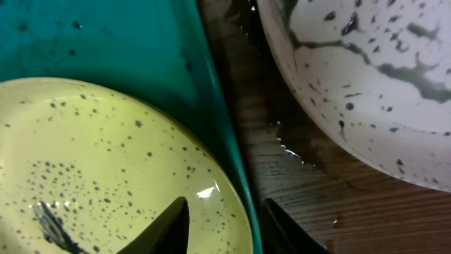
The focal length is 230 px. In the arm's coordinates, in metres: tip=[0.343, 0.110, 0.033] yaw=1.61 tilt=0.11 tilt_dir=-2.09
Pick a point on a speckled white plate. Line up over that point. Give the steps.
Speckled white plate: pixel (361, 50)
Going straight down, the gripper lands at: (229, 168)
Gap right in the picture: about 0.055 m
Gap up in the picture: about 0.062 m
Picture right, in the arm's axes = (cos(yaw), sin(yaw)) = (cos(1.61), sin(1.61)) = (-0.039, 0.999)
Picture up, in the arm's axes = (-sin(yaw), cos(yaw)) = (-0.999, -0.039)
Move = gap right * picture right + gap up * picture up = 0.055 * (-0.039, 0.999) + 0.062 * (-0.999, -0.039) = (-0.064, 0.053) m
Target = tip + move = (0.343, 0.110) + (-0.064, 0.053) = (0.279, 0.163) m
Length of the move = sqrt((-0.064)^2 + 0.053^2) = 0.083 m
Lined up before the move (within 0.02 m)? 0.083 >= 0.02, so no
